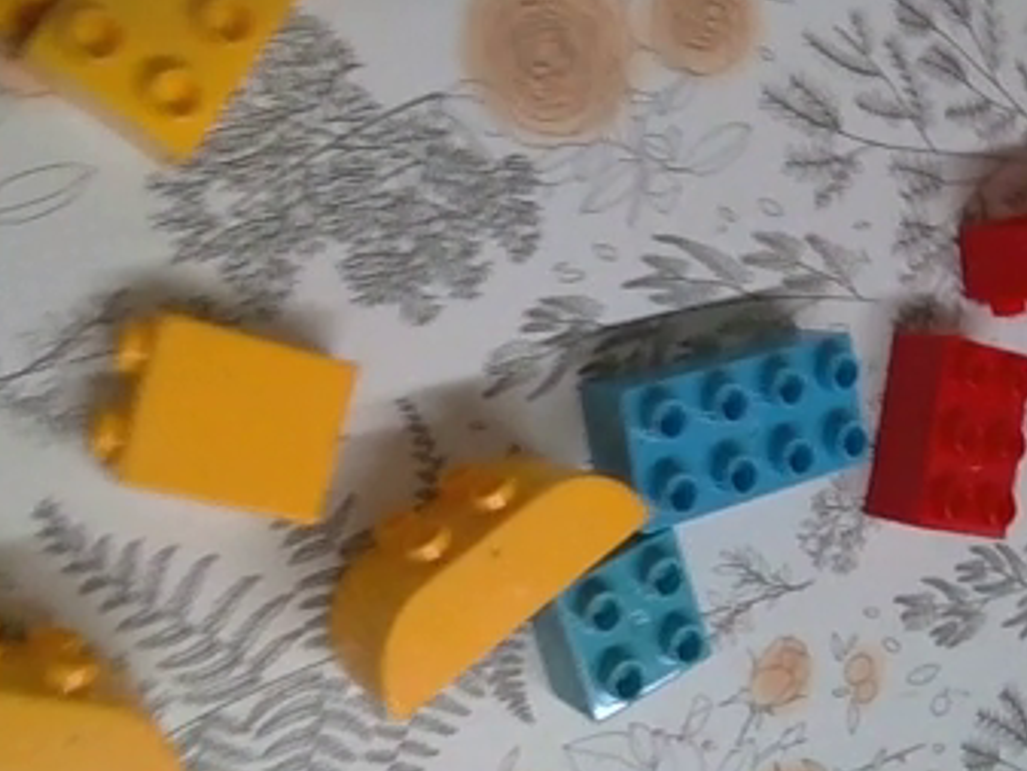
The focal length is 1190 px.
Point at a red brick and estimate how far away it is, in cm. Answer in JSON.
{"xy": [955, 431], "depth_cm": 28.9}
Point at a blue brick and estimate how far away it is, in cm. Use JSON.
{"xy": [729, 425], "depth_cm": 25.6}
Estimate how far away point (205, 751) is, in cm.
23.0
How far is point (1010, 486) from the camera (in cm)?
29.9
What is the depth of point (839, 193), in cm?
29.9
